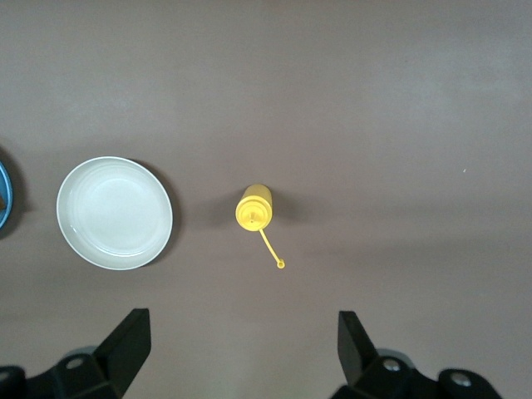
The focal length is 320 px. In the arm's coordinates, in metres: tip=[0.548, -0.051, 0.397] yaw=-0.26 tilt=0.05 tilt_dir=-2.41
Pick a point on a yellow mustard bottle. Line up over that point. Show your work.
Yellow mustard bottle: pixel (253, 208)
Where the gripper would land: (262, 217)
Offset right in the image ≈ -0.011 m
Offset up in the image ≈ 0.011 m
Image right, in the arm's axes = (cos(yaw), sin(yaw)) = (cos(-0.26), sin(-0.26)) = (0.966, -0.257)
Image up, in the arm's axes = (-sin(yaw), cos(yaw)) = (0.257, 0.966)
Move = offset right × image right + offset up × image up = -0.011 × (0.966, -0.257) + 0.011 × (0.257, 0.966) = (-0.008, 0.013) m
New position = tip + move = (0.548, -0.051) + (-0.008, 0.013) = (0.540, -0.038) m
Distance to move = √((-0.008)² + 0.013²) = 0.015 m
Already lined up (within 0.02 m)? 0.015 < 0.02, so yes
